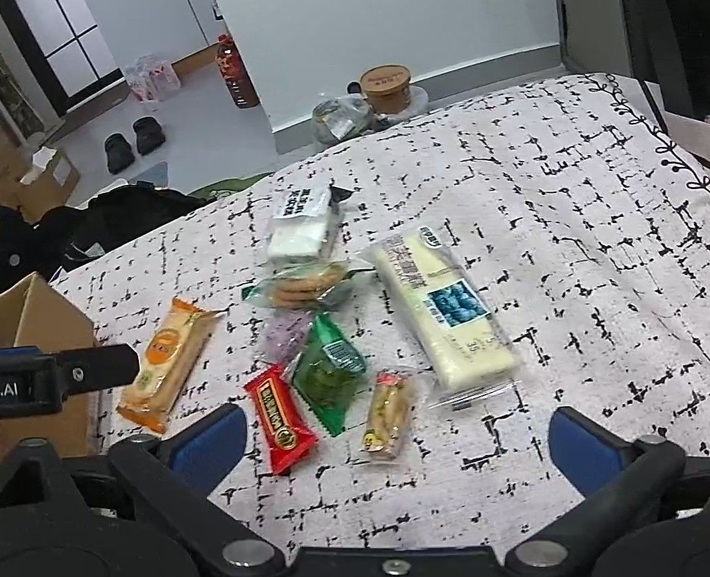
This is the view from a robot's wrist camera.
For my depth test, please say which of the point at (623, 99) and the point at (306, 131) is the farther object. point at (306, 131)
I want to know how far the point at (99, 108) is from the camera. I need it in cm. 253.8
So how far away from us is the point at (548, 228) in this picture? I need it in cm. 29.6
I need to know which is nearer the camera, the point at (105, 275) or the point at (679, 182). point at (679, 182)
